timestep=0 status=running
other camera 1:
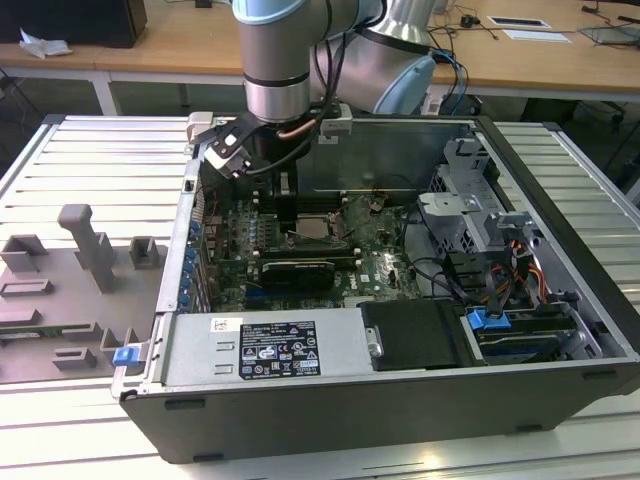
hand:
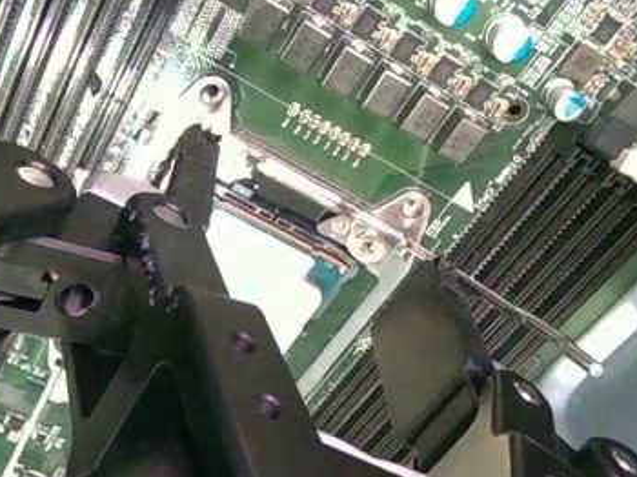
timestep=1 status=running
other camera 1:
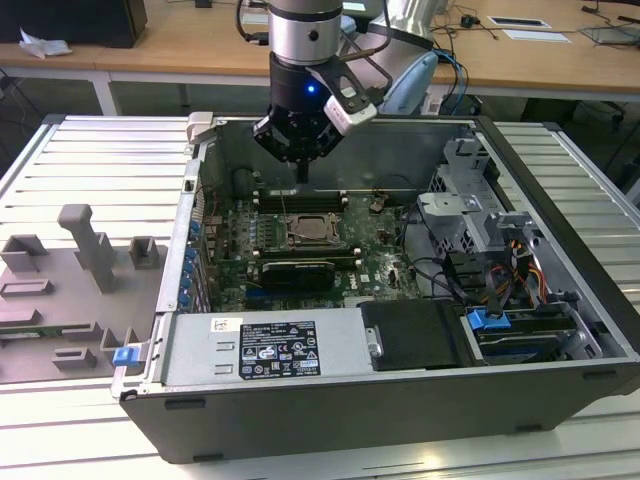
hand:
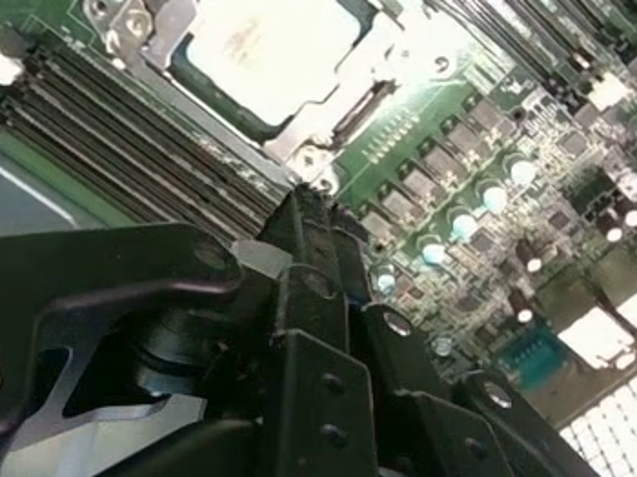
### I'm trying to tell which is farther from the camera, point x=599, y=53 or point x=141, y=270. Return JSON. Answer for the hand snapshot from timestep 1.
{"value": "point x=599, y=53"}

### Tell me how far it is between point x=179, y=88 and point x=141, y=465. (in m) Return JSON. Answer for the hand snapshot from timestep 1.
{"value_m": 0.176}

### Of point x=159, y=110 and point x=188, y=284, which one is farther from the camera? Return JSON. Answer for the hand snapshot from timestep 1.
{"value": "point x=159, y=110"}

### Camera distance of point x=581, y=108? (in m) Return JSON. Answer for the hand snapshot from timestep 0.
{"value_m": 0.160}

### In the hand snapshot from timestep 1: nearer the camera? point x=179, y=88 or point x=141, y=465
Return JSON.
{"value": "point x=141, y=465"}

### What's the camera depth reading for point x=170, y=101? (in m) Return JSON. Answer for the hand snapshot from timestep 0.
{"value_m": 0.166}

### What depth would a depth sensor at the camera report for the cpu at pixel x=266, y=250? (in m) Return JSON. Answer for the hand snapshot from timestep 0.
{"value_m": 0.179}

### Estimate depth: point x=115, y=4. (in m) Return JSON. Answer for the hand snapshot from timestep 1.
{"value_m": 0.223}

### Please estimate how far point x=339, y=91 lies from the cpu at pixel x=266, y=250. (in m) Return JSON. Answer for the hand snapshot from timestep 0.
{"value_m": 0.043}

